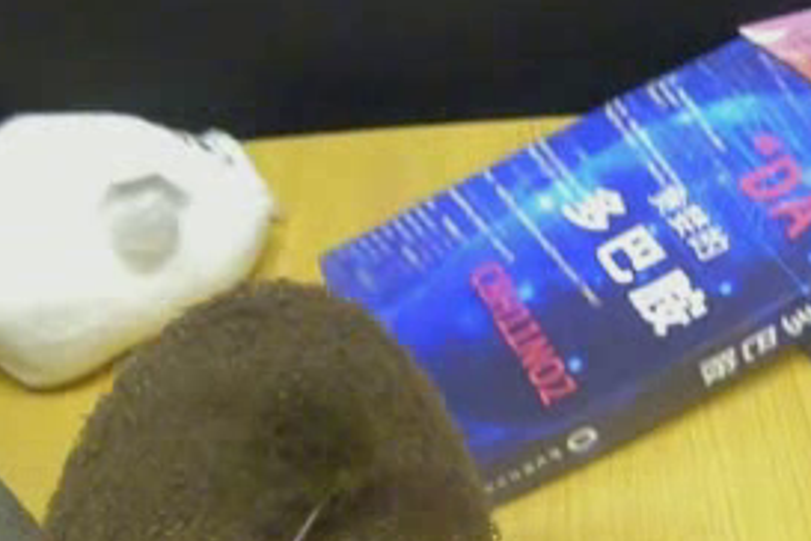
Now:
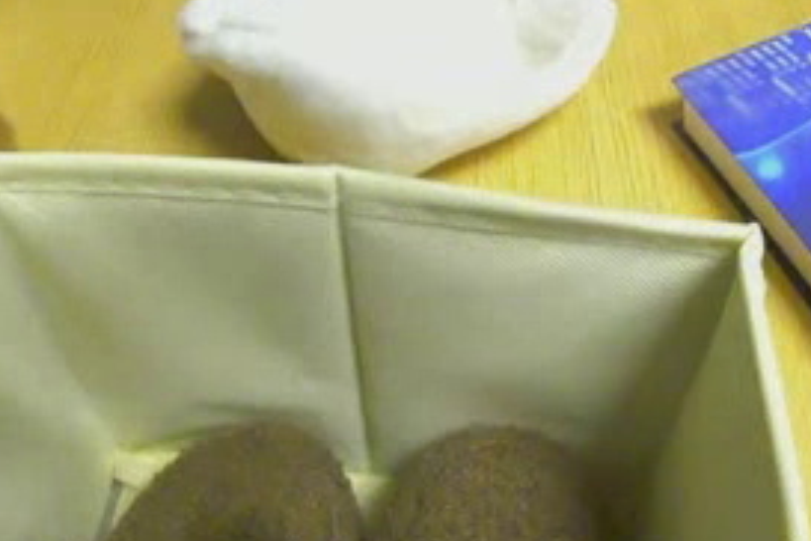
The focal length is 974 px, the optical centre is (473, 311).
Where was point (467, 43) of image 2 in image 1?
[80, 261]
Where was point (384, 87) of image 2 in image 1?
[7, 306]
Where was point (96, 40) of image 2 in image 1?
out of view
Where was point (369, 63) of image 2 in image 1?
out of view
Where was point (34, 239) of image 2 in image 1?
out of view
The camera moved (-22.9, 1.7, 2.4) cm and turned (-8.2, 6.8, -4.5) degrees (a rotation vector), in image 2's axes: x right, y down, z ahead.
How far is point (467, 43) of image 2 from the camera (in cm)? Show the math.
Same point in image 1: (80, 261)
Lens distortion: too large to triangulate
Depth by eye ≈ 36.9 cm
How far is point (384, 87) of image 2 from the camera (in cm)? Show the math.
Same point in image 1: (7, 306)
Lens distortion: too large to triangulate
Depth by eye ≈ 36.3 cm
